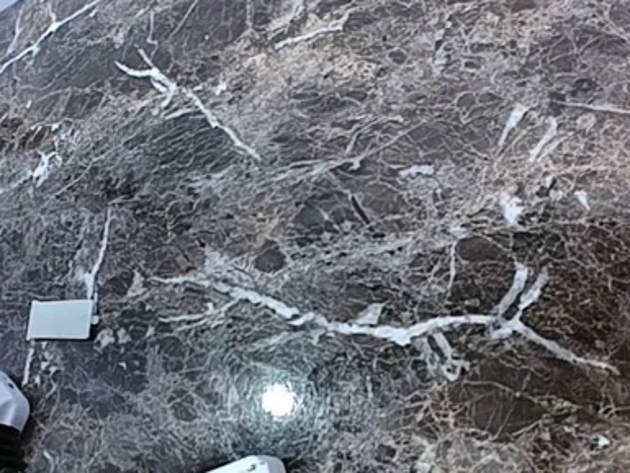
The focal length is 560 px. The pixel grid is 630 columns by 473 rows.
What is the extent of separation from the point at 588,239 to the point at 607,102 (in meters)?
0.065

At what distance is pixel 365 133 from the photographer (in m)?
0.268

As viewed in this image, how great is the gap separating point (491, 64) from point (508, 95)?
0.020m

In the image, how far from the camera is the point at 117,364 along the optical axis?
0.942 feet

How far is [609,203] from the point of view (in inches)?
8.20

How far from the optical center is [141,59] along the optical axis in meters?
0.367

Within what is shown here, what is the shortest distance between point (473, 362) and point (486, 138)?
0.098 metres

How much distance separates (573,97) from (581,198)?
0.160ft

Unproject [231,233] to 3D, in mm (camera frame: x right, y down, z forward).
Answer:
(-42, -2, 282)

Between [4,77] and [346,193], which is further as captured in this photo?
[4,77]

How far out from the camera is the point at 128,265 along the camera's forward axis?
30.7 cm

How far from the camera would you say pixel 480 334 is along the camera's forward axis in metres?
0.215

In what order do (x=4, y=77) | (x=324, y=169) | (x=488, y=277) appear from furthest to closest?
(x=4, y=77) → (x=324, y=169) → (x=488, y=277)

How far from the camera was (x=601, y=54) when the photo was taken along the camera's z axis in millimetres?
229

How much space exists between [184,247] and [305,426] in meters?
0.117

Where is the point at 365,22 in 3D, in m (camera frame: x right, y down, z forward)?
(0.029, -0.117, 0.292)

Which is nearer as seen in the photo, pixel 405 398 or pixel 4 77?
pixel 405 398

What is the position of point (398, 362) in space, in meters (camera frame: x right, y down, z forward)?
(0.035, 0.051, 0.225)

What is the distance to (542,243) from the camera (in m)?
0.216

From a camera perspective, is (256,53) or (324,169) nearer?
(324,169)

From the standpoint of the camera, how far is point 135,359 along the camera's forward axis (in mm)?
283

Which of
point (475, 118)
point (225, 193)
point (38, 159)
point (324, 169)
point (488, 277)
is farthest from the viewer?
point (38, 159)

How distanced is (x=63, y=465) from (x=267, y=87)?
0.246 meters
